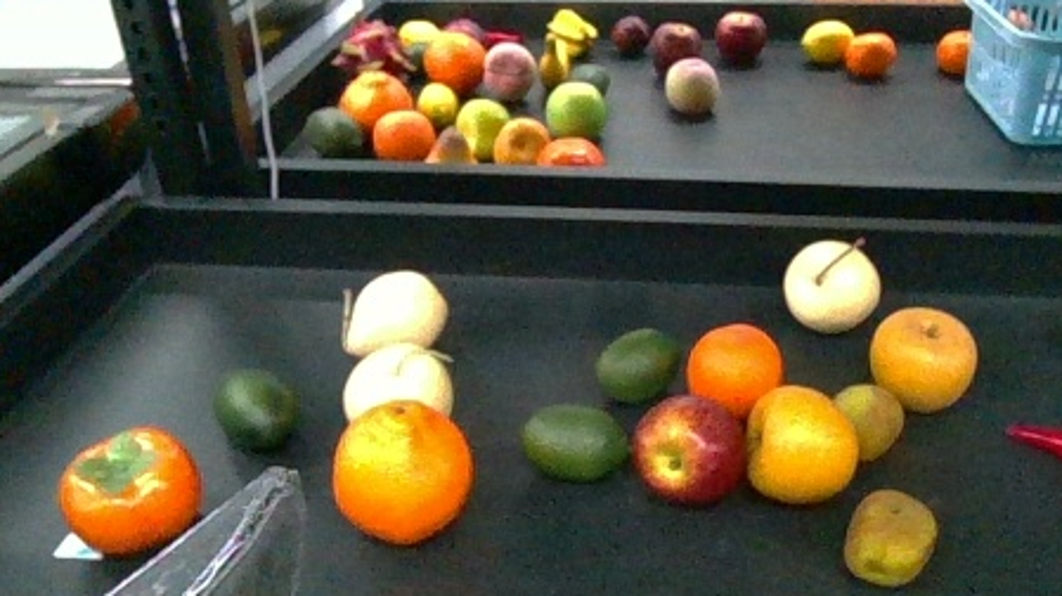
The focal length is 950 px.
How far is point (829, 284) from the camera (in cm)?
86.4
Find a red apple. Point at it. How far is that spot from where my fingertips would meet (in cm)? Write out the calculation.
Where the fingertips would meet: pixel (677, 507), depth ≈ 10.0 cm
Red apple: pixel (687, 448), depth ≈ 66.9 cm
Forward = object depth − fingertip depth = 66.9 − 10.0 = 56.9 cm
Right of the fingertips ≈ 5.1 cm
Down from the fingertips ≈ 8.6 cm
Straight-line distance = √(forward² + right² + down²) = √(56.9² + 5.1² + 8.6²) = 57.8 cm
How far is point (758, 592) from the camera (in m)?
0.626
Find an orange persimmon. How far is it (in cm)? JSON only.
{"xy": [133, 483], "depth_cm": 63.1}
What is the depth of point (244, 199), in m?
1.001
